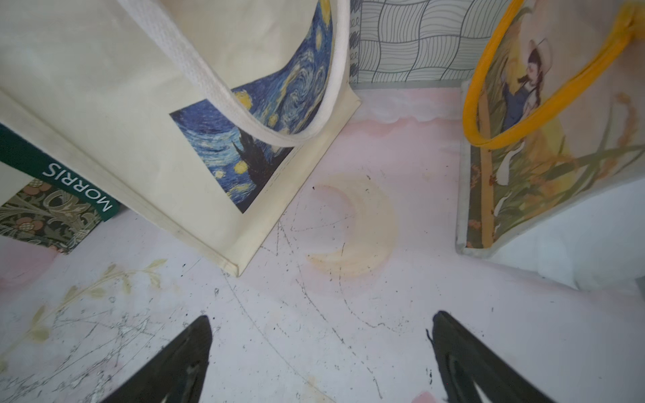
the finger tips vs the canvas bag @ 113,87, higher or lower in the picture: lower
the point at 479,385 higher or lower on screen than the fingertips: lower
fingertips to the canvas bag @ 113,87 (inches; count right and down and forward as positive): -4.8, -3.2, 3.1
